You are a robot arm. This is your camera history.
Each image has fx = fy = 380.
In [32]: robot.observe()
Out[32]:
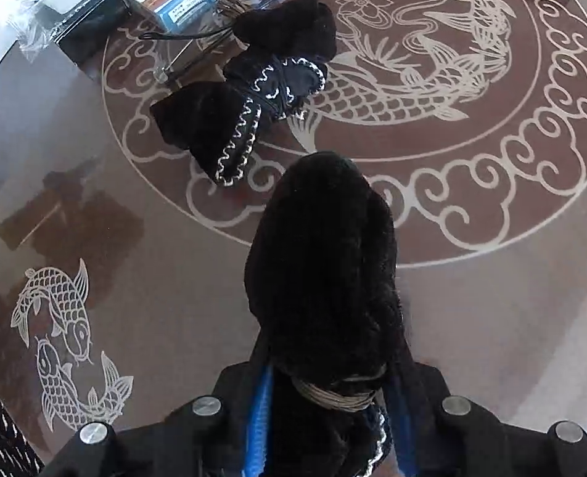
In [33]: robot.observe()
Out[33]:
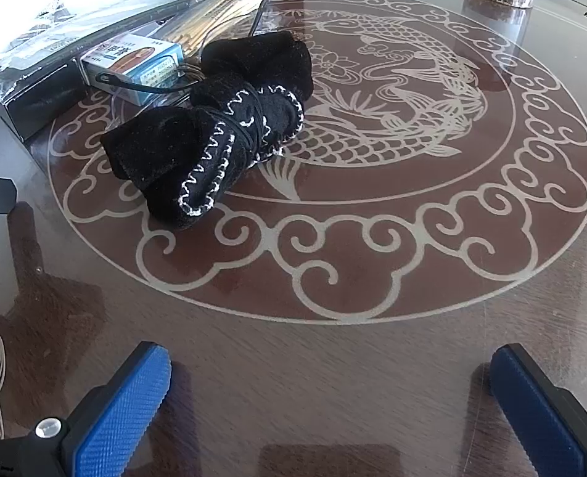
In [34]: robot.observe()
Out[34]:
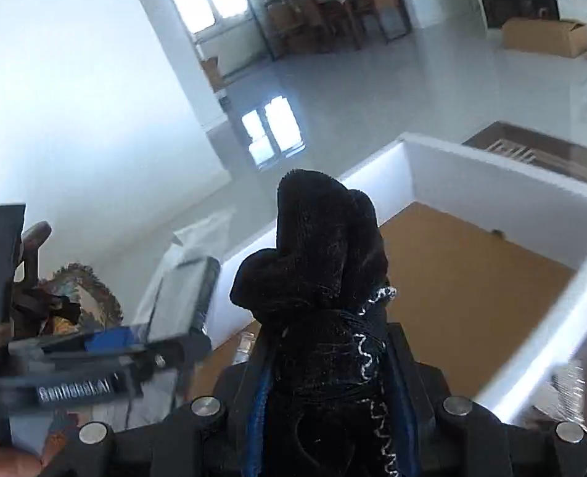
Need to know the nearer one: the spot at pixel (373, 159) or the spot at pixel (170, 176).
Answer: the spot at pixel (373, 159)
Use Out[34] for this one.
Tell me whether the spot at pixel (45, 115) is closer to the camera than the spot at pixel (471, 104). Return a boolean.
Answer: true
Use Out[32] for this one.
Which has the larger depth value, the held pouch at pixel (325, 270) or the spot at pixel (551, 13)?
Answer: the spot at pixel (551, 13)
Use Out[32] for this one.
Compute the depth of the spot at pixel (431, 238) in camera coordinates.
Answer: 16.6 cm
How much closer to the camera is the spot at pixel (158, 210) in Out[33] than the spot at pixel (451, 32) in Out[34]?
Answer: 304.1 cm
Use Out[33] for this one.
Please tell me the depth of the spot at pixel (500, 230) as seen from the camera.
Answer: 13.8 cm
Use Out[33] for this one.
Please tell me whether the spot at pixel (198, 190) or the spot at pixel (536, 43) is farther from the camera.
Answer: the spot at pixel (536, 43)
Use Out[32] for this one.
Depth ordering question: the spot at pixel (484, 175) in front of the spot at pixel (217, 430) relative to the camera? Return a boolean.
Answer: false
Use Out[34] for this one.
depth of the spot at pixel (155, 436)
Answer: 7.6 cm
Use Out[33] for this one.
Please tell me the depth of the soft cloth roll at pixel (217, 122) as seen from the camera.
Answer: 13.2 cm
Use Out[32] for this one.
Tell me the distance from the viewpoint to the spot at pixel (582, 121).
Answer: 16.3 cm
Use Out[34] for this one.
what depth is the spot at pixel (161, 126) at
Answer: 199.4 cm
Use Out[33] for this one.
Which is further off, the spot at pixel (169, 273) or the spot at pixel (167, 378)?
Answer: the spot at pixel (169, 273)
